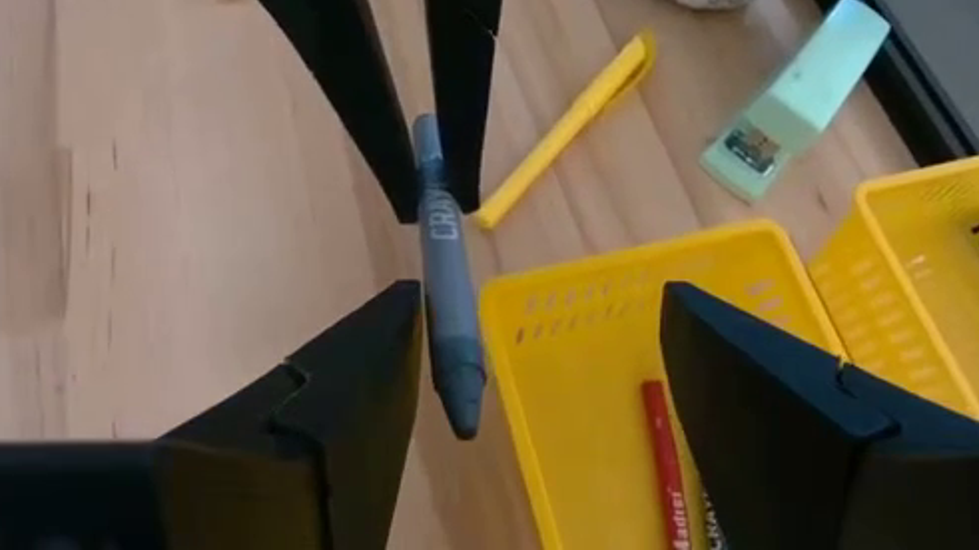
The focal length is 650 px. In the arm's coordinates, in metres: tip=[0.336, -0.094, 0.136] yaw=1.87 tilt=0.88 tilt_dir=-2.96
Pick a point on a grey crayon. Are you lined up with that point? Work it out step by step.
Grey crayon: at (459, 377)
Spot straight below the gripper: (463, 440)
Error right in the image ~ -0.017 m
Error up in the image ~ -0.015 m, ignoring height (the point only appears above the landing spot because of the viewpoint)
Image right, in the arm's axes = (cos(yaw), sin(yaw)) = (cos(1.87), sin(1.87)) = (-0.295, 0.956)
Image up, in the arm's axes = (-sin(yaw), cos(yaw)) = (-0.956, -0.295)
Move = error right * image right + error up * image up = -0.017 * (-0.295, 0.956) + (-0.015) * (-0.956, -0.295) = (0.019, -0.012) m
New position = tip + move = (0.336, -0.094) + (0.019, -0.012) = (0.355, -0.106) m
Length of the move = sqrt(0.019**2 + (-0.012)**2) = 0.022 m
Lined up (within 0.02 m)? 0.022 >= 0.02, so no
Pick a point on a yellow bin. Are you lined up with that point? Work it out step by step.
Yellow bin: at (569, 317)
Spot straight below the gripper: (463, 440)
Error right in the image ~ 0.036 m
Error up in the image ~ 0.041 m
Image right, in the arm's axes = (cos(yaw), sin(yaw)) = (cos(1.87), sin(1.87)) = (-0.295, 0.956)
Image up, in the arm's axes = (-sin(yaw), cos(yaw)) = (-0.956, -0.295)
Move = error right * image right + error up * image up = 0.036 * (-0.295, 0.956) + 0.041 * (-0.956, -0.295) = (-0.050, 0.022) m
New position = tip + move = (0.336, -0.094) + (-0.050, 0.022) = (0.286, -0.072) m
Length of the move = sqrt((-0.050)**2 + 0.022**2) = 0.055 m
Lined up (within 0.02 m)? 0.055 >= 0.02, so no
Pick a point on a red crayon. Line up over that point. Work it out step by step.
Red crayon: at (672, 523)
Spot straight below the gripper: (463, 440)
Error right in the image ~ 0.073 m
Error up in the image ~ -0.026 m
Image right, in the arm's axes = (cos(yaw), sin(yaw)) = (cos(1.87), sin(1.87)) = (-0.295, 0.956)
Image up, in the arm's axes = (-sin(yaw), cos(yaw)) = (-0.956, -0.295)
Move = error right * image right + error up * image up = 0.073 * (-0.295, 0.956) + (-0.026) * (-0.956, -0.295) = (0.003, 0.077) m
New position = tip + move = (0.336, -0.094) + (0.003, 0.077) = (0.339, -0.017) m
Length of the move = sqrt(0.003**2 + 0.077**2) = 0.077 m
Lined up before the move (within 0.02 m)? 0.077 >= 0.02, so no
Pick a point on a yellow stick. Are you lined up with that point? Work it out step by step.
Yellow stick: at (619, 78)
Spot straight below the gripper: (463, 440)
Error right in the image ~ 0.068 m
Error up in the image ~ 0.162 m
Image right, in the arm's axes = (cos(yaw), sin(yaw)) = (cos(1.87), sin(1.87)) = (-0.295, 0.956)
Image up, in the arm's axes = (-sin(yaw), cos(yaw)) = (-0.956, -0.295)
Move = error right * image right + error up * image up = 0.068 * (-0.295, 0.956) + 0.162 * (-0.956, -0.295) = (-0.175, 0.017) m
New position = tip + move = (0.336, -0.094) + (-0.175, 0.017) = (0.161, -0.077) m
Length of the move = sqrt((-0.175)**2 + 0.017**2) = 0.176 m
Lined up (within 0.02 m)? 0.176 >= 0.02, so no
